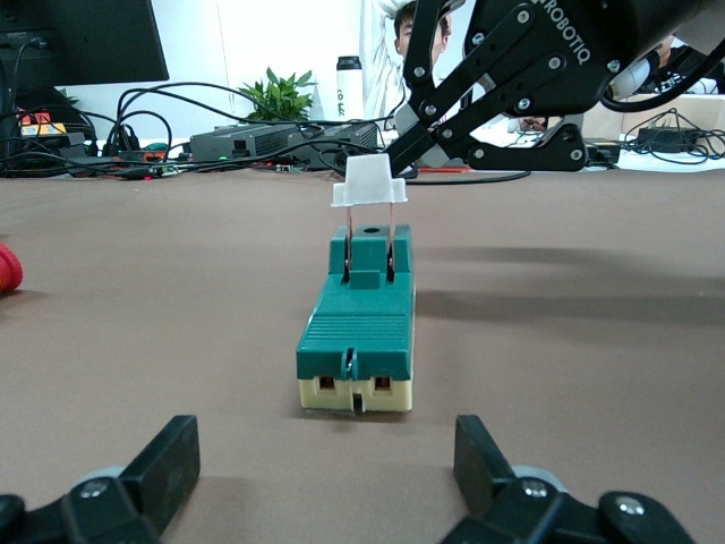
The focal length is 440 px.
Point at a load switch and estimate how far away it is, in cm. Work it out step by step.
Position in the image: (357, 329)
Edge pixels: (353, 412), (360, 155)
Size in pixels = sqrt((360 - 353)**2 + (412 - 155)**2) = 257 px
True size ~ 10.9 cm
Distance from the camera = focal length * true size / size in pixels = 440 * 10.9 / 257 = 18.7 cm
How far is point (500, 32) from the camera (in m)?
0.217
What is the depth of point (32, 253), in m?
0.373
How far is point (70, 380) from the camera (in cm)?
20.0
